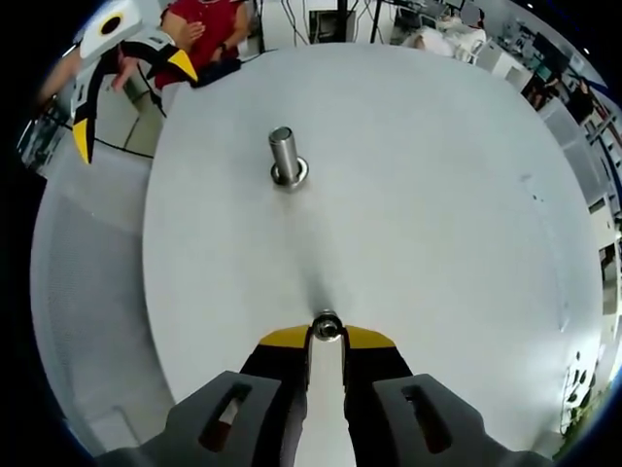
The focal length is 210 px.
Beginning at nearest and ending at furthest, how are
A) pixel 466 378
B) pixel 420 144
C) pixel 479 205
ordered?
pixel 466 378 → pixel 479 205 → pixel 420 144

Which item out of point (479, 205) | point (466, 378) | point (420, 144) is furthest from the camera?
point (420, 144)

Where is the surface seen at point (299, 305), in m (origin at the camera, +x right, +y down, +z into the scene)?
(-0.016, 0.056, 0.166)

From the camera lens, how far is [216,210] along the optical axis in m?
0.195

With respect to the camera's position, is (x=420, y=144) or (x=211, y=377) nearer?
(x=211, y=377)

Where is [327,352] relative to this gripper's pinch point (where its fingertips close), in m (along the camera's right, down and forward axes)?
(0.003, 0.034, 0.028)

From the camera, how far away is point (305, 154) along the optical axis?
213 millimetres

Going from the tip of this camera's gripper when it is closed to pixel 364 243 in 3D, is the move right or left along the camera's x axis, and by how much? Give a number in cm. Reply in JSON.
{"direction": "right", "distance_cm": 3.7}

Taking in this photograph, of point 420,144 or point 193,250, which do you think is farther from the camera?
point 420,144

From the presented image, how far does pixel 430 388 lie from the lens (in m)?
0.046

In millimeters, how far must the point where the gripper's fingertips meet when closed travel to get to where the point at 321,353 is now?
44

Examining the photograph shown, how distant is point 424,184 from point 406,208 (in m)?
0.042

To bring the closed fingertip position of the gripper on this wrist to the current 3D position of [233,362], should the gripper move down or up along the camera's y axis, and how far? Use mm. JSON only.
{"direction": "down", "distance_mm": 50}

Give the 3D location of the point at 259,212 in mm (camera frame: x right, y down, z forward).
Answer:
(-56, -25, 192)

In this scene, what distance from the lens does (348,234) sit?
0.184 metres

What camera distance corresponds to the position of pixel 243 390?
0.165 ft

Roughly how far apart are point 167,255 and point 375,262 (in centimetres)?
21.6

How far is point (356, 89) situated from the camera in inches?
9.97

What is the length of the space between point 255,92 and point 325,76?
4.66 inches

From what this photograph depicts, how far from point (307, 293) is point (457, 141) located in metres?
0.285

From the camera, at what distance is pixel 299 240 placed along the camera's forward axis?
0.183 meters

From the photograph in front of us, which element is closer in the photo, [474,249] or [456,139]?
[474,249]

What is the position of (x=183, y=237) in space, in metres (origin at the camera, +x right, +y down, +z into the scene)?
(-0.145, 0.000, 0.187)

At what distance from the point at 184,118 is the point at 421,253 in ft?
1.307

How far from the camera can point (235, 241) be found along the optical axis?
184 mm

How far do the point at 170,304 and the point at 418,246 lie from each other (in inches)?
10.08

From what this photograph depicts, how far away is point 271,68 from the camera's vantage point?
0.282 metres
